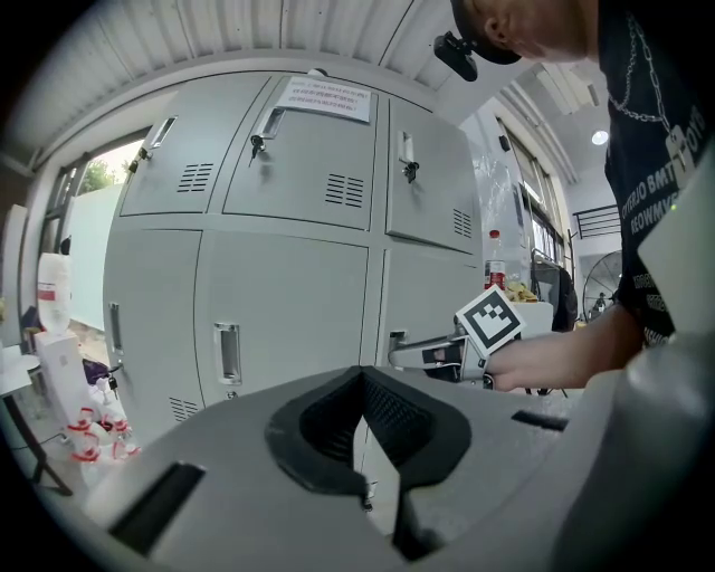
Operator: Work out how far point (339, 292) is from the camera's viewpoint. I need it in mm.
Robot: 283 mm
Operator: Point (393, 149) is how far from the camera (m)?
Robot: 0.310 m
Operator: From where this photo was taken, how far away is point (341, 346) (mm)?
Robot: 282 mm
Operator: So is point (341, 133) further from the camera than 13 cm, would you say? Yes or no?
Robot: Yes
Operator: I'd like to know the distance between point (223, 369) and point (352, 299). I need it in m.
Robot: 0.256 m
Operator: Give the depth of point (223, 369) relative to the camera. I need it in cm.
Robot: 22.4 cm
